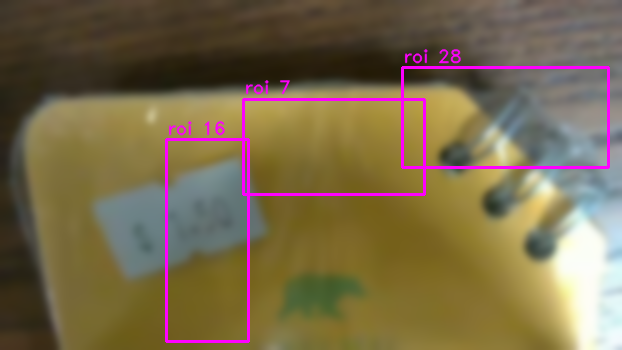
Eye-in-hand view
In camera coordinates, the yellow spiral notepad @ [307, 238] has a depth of 3 inches.
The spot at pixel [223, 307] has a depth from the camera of 3 inches.
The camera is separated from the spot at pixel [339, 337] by 3 inches.
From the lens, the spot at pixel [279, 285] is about 3 inches away.
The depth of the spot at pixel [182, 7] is 3 inches.
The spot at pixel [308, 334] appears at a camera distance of 3 inches.
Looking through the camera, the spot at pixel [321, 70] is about 3 inches away.
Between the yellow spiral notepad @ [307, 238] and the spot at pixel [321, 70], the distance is 1 inch.
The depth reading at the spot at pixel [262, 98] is 3 inches.
